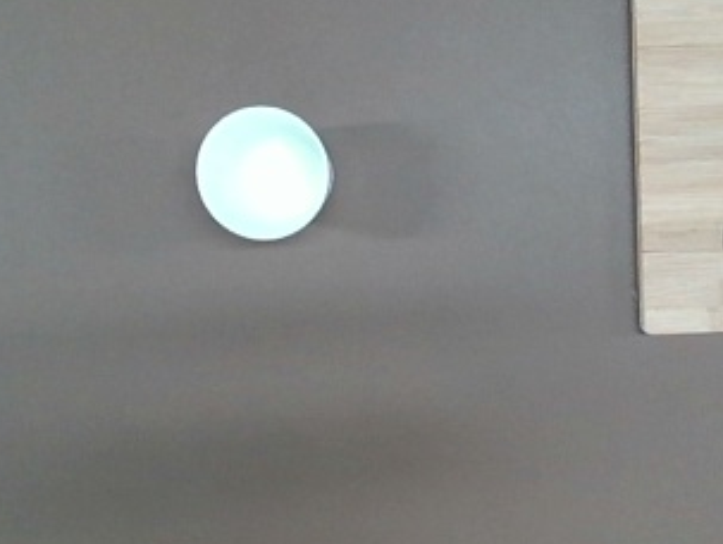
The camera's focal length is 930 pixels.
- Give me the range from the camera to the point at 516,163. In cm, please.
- 60.5 centimetres
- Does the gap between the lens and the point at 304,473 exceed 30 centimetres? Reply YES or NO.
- YES
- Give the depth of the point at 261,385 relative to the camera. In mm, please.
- 642 millimetres
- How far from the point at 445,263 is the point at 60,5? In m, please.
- 0.301 metres
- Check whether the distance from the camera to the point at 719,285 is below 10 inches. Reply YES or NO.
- NO
